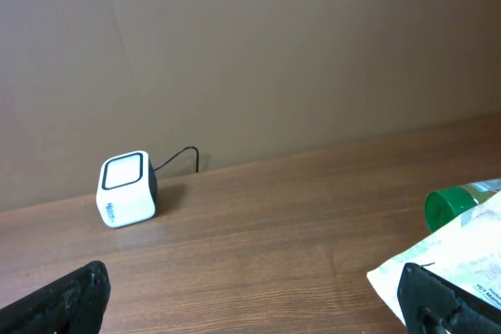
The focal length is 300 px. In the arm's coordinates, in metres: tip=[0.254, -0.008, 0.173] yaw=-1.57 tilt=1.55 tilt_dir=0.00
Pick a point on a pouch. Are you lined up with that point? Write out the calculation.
Pouch: at (489, 250)
Going straight down, the gripper lands: below the picture
Gap right in the picture ≈ 0.163 m
Gap up in the picture ≈ 0.113 m
Picture right, in the arm's axes = (cos(yaw), sin(yaw)) = (cos(-1.57), sin(-1.57)) = (0.001, -1.000)
Picture up, in the arm's axes = (-sin(yaw), cos(yaw)) = (1.000, 0.001)
Move = gap right × picture right + gap up × picture up = 0.163 × (0.001, -1.000) + 0.113 × (1.000, 0.001) = (0.113, -0.163) m
Target = tip + move = (0.254, -0.008) + (0.113, -0.163) = (0.367, -0.171) m
Distance to move = √(0.113² + (-0.163)²) = 0.198 m
Lined up (within 0.02 m)? 0.198 ≥ 0.02, so no
